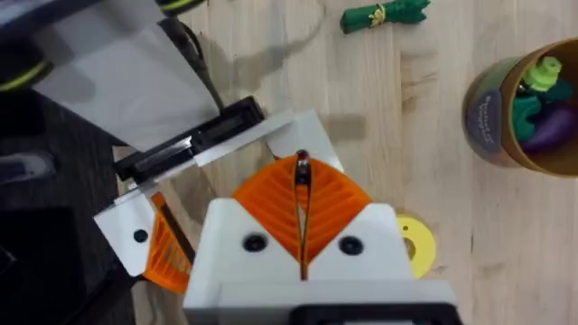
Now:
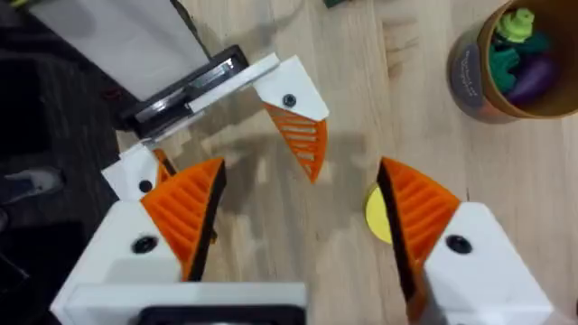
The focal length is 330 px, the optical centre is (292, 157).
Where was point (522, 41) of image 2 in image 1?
[546, 90]
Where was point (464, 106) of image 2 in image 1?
[478, 147]
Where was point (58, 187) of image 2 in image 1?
[50, 173]
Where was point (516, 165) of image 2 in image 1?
[523, 211]
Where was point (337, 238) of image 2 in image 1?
hidden
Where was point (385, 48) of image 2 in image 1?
[401, 80]
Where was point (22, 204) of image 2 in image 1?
[12, 187]
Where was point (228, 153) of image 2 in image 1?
[229, 178]
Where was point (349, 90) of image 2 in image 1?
[359, 122]
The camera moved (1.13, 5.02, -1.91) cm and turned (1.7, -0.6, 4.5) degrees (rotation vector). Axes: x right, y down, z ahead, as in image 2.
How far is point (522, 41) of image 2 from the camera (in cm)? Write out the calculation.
Match in image 1: (546, 90)
Lens distortion: small
With the camera's turn undone = (546, 90) rotated by (-1.7, 0.6, -4.5) degrees = (544, 80)
Parallax in y = 80 - 41 = 39 px
Pixels from centre = 80 - 157 = -77 px
Depth = (focal length * move down - pixels from centre * move ahead) / parallax = (330 * 5.02 - (-77) * (-1.91)) / 39 = (1656.6 - 147.07) / 39 = 1509.53 / 39 = 38.7 cm
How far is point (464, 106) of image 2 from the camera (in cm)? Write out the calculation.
Match in image 1: (478, 147)
Lens distortion: small
With the camera's turn undone = (478, 147) rotated by (-1.7, 0.6, -4.5) degrees = (481, 142)
Parallax in y = 142 - 106 = 36 px
Pixels from centre = 142 - 157 = -15 px
Depth = (focal length * move down - pixels from centre * move ahead) / parallax = (330 * 5.02 - (-15) * (-1.91)) / 36 = (1656.6 - 28.65) / 36 = 1627.95 / 36 = 45.2 cm
